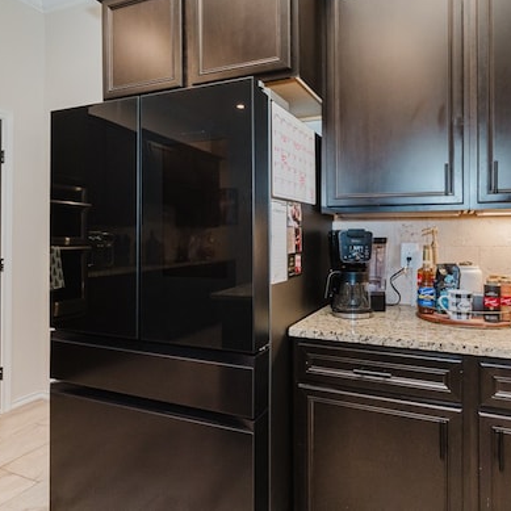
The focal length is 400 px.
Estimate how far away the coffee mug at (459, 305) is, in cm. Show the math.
Endpoints: (459, 289), (459, 320)
Actual size ≈ 13.1 cm
Apparent size = 320 − 289 = 31 px
Depth = focal length × actual size ÷ apparent size = 400 × 13.1 ÷ 31 = 169.0 cm
